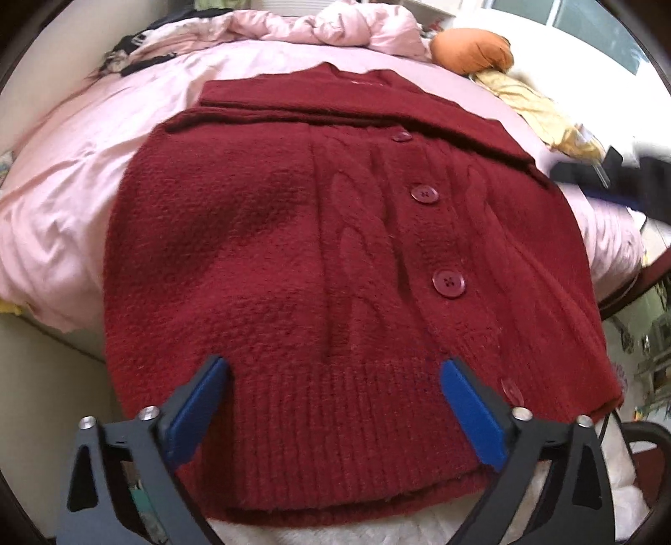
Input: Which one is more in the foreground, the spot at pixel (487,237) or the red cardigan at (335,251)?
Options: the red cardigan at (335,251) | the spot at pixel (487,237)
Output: the red cardigan at (335,251)
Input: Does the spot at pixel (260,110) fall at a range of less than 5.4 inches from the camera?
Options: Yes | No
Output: No
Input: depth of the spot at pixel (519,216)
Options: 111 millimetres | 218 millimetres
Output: 218 millimetres
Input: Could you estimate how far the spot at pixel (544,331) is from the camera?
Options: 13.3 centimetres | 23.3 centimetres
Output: 13.3 centimetres
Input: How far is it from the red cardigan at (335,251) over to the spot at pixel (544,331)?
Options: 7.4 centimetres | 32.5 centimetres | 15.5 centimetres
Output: 15.5 centimetres
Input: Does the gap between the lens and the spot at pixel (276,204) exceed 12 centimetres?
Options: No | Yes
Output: Yes
